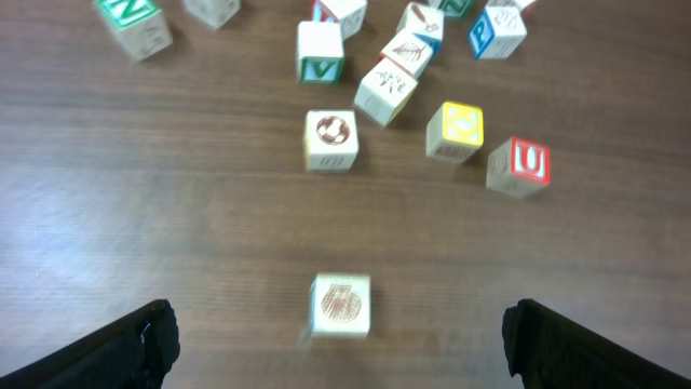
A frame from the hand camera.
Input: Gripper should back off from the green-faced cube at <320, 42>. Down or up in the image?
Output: Down
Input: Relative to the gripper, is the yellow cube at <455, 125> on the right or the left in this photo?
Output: Right
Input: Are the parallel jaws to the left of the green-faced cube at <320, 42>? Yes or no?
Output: No
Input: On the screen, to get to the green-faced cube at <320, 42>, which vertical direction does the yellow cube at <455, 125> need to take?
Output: Up
